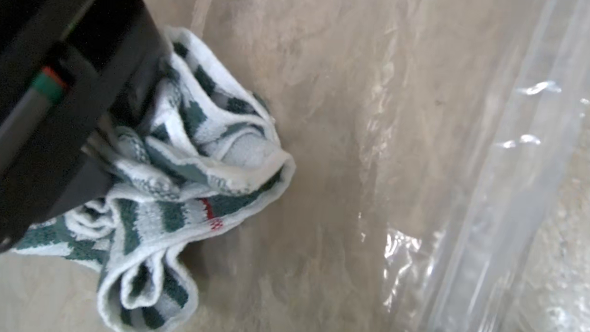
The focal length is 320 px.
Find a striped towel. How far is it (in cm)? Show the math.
Pixel: (197, 177)
Endpoints: (99, 278), (242, 87)
Apparent size = sqrt((242 - 99)^2 + (278 - 87)^2) = 239 px
True size: about 9.2 cm
Depth = focal length * true size / apparent size = 320 * 9.2 / 239 = 12.3 cm
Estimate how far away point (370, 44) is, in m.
0.143
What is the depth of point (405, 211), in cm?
12.6
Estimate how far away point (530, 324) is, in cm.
10.5
